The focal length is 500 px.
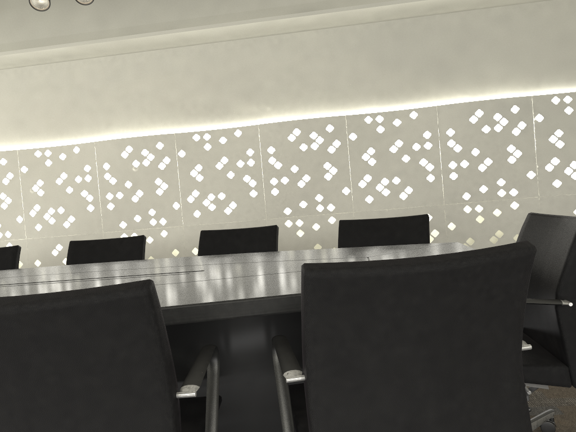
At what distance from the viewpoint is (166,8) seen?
3534mm

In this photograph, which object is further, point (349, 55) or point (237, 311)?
point (349, 55)

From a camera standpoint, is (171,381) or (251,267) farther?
(251,267)

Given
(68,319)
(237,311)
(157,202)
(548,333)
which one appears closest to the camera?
(68,319)

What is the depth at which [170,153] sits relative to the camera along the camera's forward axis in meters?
3.49

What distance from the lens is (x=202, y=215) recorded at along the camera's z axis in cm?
347

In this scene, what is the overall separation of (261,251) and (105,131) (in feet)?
6.16

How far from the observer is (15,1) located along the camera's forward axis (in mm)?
3666

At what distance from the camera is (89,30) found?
11.8ft

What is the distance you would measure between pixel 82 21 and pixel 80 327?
3.45 metres

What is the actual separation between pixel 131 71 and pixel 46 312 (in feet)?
10.4

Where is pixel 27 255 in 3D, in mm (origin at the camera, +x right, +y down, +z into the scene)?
(-1910, 286, 3654)

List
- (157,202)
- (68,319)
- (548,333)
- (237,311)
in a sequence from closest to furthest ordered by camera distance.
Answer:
(68,319), (237,311), (548,333), (157,202)

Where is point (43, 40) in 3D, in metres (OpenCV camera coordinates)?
(-1.79, -1.28, 3.65)

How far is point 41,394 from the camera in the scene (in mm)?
807

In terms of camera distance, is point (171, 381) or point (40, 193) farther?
point (40, 193)

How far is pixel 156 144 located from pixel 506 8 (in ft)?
8.25

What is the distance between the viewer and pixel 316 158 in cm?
337

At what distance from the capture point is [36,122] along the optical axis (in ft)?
12.1

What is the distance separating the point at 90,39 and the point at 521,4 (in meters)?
2.98

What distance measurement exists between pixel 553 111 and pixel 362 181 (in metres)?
1.29

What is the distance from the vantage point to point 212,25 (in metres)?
3.21

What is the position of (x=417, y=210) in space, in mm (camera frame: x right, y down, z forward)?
(853, -35, 3295)
